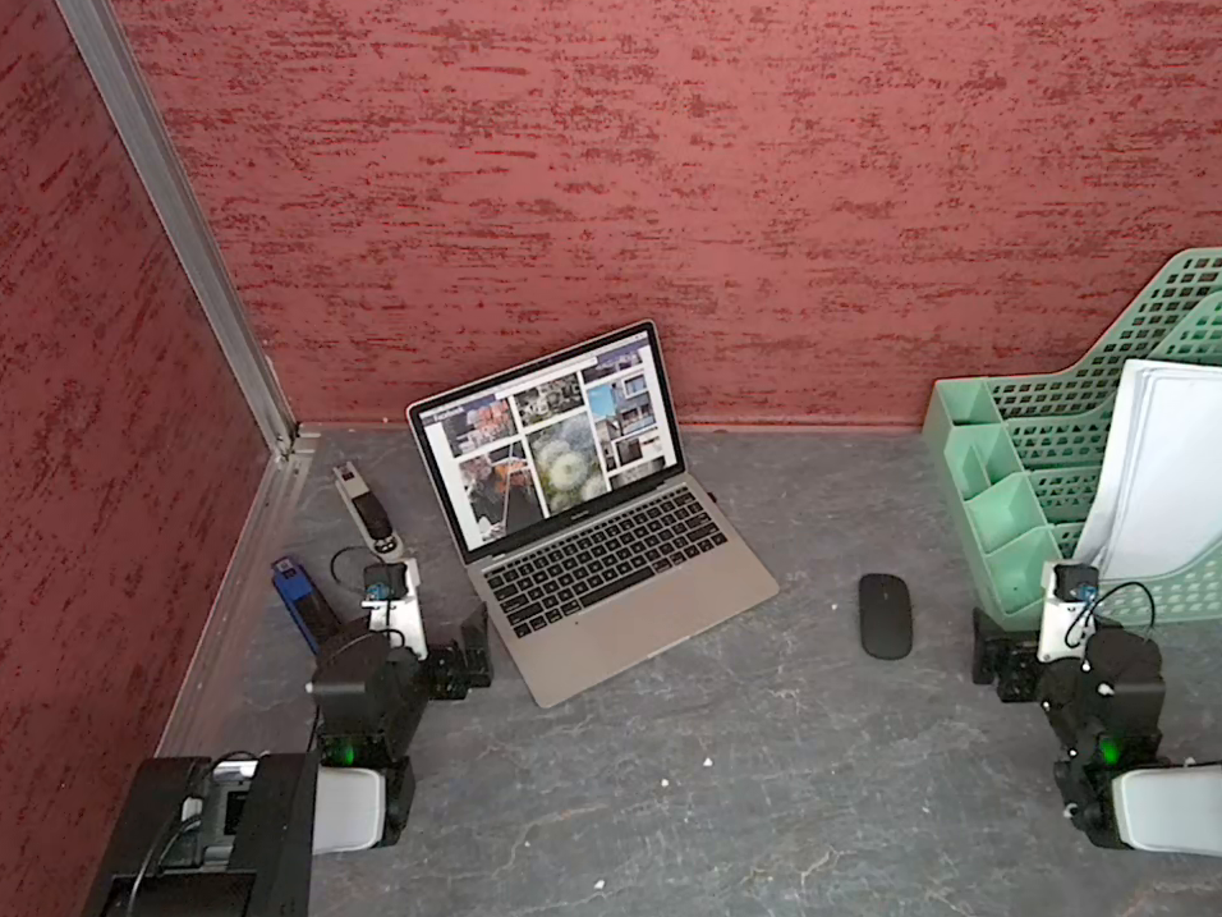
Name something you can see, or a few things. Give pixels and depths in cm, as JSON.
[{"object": "blue black stapler", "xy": [302, 600], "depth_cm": 101.6}, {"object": "beige black stapler", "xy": [373, 528], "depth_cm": 106.4}]
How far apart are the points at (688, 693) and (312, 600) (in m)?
0.426
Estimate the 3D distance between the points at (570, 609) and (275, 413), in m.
0.506
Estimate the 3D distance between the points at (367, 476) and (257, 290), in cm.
25.3
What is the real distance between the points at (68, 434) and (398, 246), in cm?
39.1
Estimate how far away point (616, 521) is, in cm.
112.4
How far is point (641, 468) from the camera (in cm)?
113.8
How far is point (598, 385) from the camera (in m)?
1.076
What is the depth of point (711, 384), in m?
1.215
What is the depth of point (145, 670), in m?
0.970
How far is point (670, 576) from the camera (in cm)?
108.3
